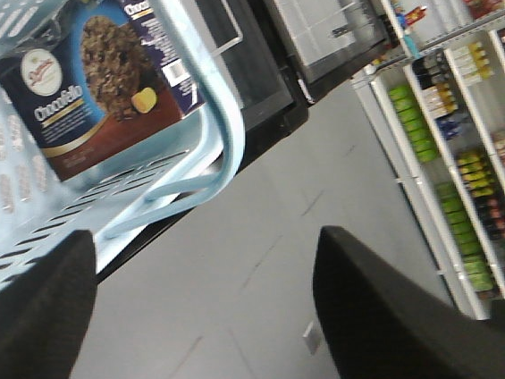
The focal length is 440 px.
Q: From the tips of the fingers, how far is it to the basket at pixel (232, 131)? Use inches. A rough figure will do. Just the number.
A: 3
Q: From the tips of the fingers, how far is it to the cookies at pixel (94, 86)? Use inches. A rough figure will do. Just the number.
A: 10
